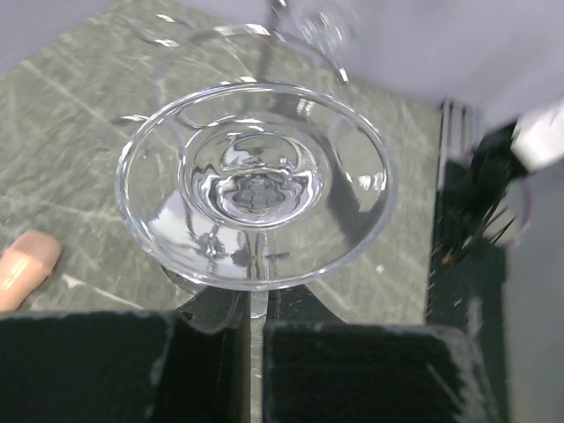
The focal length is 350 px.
<question>For this image, determine the depth of point <207, 196>. In centimetres, please.</question>
<answer>12.5 cm</answer>
<question>For this image, determine the depth of point <259, 78>. In centimetres, please.</question>
<answer>65.0 cm</answer>
<question>For this image, determine the depth of point <404, 25>. In centimetres, please.</question>
<answer>65.9 cm</answer>
<question>For this image, determine the depth of point <489, 225>. In centimetres, please.</question>
<answer>56.9 cm</answer>
<question>For this image, determine the depth of point <88, 262>. In centimetres, please.</question>
<answer>40.0 cm</answer>
<question>For this image, determine the depth of point <13, 246>. In centimetres, please.</question>
<answer>34.5 cm</answer>
<question>What depth would a depth sensor at the camera report for point <414, 33>? In centimetres, please.</question>
<answer>66.6 cm</answer>
